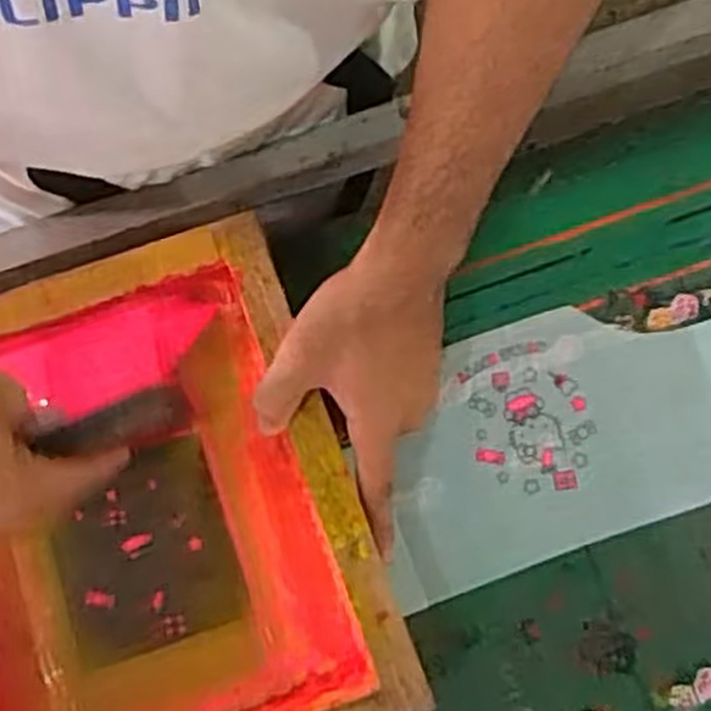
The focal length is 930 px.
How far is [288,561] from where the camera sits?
557 mm

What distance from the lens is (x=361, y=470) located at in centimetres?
51.9

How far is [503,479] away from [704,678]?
0.156 m

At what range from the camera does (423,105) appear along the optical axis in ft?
1.566

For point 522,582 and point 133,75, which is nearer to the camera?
point 133,75

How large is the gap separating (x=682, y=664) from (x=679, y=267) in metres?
0.233

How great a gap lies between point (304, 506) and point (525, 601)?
0.141 m

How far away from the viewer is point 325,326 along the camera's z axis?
19.96 inches

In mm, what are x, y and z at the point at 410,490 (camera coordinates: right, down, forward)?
(32, 80, 570)

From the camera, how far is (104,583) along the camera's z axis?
54.7 centimetres

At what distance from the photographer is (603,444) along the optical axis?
57.6 centimetres

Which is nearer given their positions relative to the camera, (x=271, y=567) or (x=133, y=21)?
(x=133, y=21)

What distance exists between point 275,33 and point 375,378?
7.59 inches

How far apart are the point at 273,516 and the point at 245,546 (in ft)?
0.079

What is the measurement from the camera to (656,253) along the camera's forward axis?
1.933ft

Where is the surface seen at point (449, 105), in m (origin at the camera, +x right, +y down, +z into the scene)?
(0.047, -0.126, 0.462)

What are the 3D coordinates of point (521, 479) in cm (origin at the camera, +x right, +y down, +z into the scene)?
(9.8, 7.3, 57.0)

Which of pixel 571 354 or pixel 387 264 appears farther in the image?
pixel 571 354

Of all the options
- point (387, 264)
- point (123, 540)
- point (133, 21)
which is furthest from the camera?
point (123, 540)

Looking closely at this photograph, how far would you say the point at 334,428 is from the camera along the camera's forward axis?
521 millimetres

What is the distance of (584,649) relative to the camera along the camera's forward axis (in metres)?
0.562

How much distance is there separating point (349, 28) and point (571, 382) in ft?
0.843

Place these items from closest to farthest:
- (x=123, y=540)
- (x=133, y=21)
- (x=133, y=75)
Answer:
1. (x=133, y=21)
2. (x=133, y=75)
3. (x=123, y=540)
